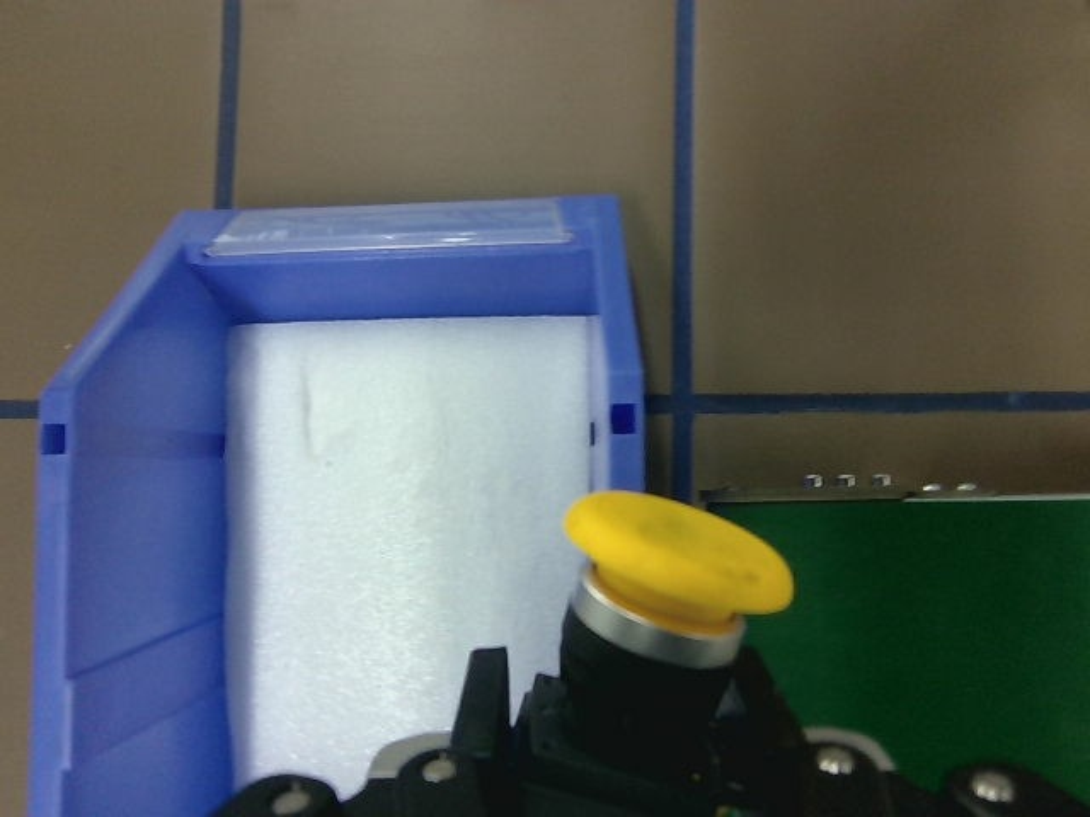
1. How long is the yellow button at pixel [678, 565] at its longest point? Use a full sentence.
Based on the photo, the length of the yellow button at pixel [678, 565] is estimated at 3.9cm.
